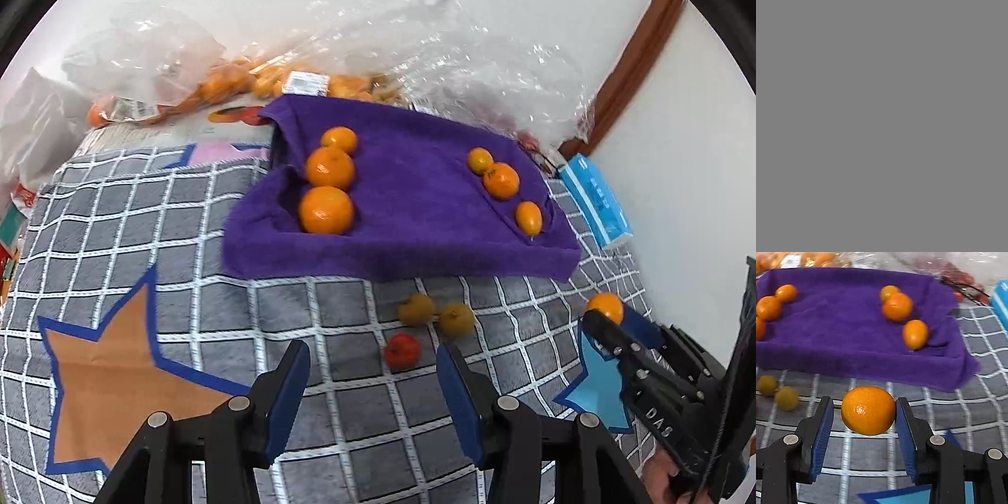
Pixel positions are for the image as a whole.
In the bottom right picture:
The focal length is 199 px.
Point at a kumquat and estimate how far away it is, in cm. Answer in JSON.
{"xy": [915, 334], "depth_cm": 24.2}
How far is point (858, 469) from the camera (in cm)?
15.8
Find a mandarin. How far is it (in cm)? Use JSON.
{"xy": [868, 410], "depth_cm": 10.5}
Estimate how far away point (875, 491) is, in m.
0.141
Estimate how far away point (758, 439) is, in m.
0.168
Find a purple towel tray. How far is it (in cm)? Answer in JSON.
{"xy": [835, 359], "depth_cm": 21.1}
